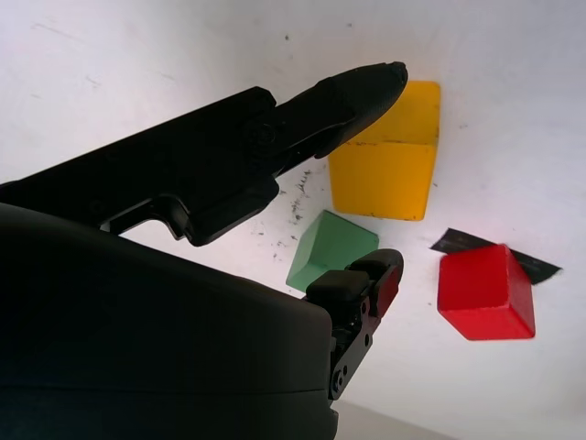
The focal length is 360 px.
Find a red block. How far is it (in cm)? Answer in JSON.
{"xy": [485, 300], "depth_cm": 22.8}
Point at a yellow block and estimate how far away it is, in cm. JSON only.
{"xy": [381, 171], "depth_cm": 15.3}
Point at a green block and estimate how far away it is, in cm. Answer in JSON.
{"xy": [332, 243], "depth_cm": 25.3}
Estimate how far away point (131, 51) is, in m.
0.20
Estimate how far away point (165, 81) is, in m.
0.21
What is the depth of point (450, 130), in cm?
19.1
